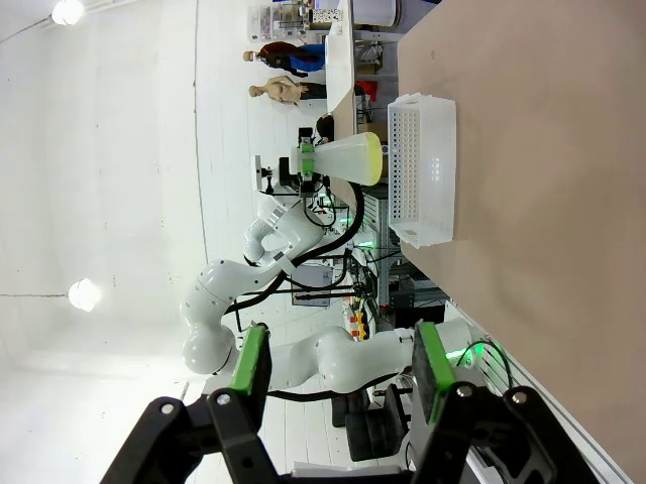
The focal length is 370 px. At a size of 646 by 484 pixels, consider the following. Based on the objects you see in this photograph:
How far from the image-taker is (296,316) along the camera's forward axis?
3.727 meters

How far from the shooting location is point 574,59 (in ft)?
0.961

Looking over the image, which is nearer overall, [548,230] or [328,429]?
[548,230]

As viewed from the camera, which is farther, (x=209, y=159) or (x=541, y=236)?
(x=209, y=159)

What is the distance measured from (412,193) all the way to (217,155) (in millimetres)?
3158

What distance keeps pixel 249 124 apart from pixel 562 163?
11.614 feet

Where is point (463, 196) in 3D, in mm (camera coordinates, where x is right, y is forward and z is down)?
(247, 618, -93)

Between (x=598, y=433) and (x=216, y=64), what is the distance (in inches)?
153.90

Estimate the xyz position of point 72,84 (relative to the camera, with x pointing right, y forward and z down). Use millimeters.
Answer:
(-2757, 3020, -1789)

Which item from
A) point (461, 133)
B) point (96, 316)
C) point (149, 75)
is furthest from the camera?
point (96, 316)

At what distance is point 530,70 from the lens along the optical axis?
0.376 metres

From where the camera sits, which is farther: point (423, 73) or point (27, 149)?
point (27, 149)

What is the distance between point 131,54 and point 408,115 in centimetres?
363.8

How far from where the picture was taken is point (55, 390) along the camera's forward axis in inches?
112.79

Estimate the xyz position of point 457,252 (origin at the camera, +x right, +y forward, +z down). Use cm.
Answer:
(24.9, 65.9, 0.8)

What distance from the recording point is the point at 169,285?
12.743 ft

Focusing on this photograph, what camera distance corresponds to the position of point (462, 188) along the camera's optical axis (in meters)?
0.616

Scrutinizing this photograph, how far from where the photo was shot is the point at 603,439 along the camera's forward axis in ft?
0.880

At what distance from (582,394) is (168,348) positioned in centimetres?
405.9

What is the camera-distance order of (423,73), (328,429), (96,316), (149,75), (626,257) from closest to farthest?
(626,257), (423,73), (328,429), (149,75), (96,316)

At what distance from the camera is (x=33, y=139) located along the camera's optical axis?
120.55 inches

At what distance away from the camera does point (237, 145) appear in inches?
140.87

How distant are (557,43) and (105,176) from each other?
410.0 centimetres
